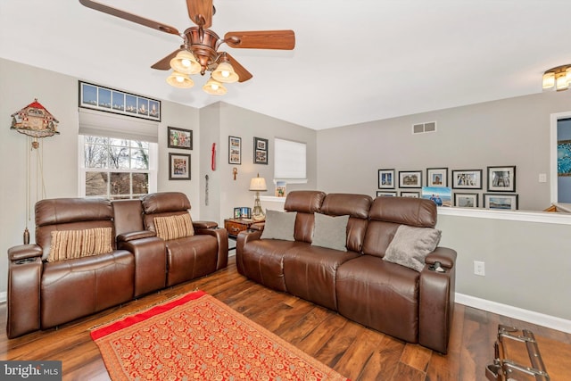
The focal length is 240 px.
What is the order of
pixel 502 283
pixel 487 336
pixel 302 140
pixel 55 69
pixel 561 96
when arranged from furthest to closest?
pixel 302 140 → pixel 561 96 → pixel 55 69 → pixel 502 283 → pixel 487 336

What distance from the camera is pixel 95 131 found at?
127 inches

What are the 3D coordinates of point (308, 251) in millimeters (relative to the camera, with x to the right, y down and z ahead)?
(250, 666, 2654)

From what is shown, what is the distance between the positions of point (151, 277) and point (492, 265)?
3.56 meters

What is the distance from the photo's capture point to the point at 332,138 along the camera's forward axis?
6020 millimetres

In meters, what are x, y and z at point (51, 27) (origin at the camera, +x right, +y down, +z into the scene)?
(-2.06, -1.43, 2.12)

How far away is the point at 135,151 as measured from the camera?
373 cm

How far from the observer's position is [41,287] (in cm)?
202

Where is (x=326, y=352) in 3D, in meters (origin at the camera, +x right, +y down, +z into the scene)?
(0.31, 1.22, 1.82)

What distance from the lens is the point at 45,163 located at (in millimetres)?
2891

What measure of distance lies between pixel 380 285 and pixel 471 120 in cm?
386

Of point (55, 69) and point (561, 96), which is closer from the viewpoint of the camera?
point (55, 69)

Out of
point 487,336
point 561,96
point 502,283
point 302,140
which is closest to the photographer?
point 487,336

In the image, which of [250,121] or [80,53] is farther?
[250,121]

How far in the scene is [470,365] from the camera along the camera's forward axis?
1.68m

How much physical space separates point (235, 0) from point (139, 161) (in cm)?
292

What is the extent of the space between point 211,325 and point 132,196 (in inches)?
101

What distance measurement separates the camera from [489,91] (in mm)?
3609

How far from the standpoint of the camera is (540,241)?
86.5 inches

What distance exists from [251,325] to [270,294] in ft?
2.10

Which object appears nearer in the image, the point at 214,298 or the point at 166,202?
the point at 214,298

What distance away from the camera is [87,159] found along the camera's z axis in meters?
3.26

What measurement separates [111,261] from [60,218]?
2.66 feet
